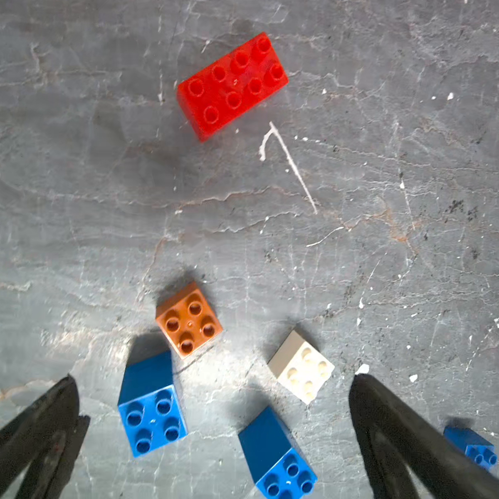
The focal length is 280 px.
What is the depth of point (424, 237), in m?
0.227
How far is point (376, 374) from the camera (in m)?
0.229
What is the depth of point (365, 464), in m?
0.089
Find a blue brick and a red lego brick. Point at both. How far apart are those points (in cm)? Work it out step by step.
Blue brick: at (283, 477), depth: about 17.4 cm
Red lego brick: at (247, 75), depth: about 17.0 cm
Offset across the image: about 23.2 cm
Depth offset = 17.4 - 17.0 = 0.4 cm
Distance = sqrt(offset across the image^2 + depth offset^2) = sqrt(23.2^2 + 0.4^2) = 23.2 cm
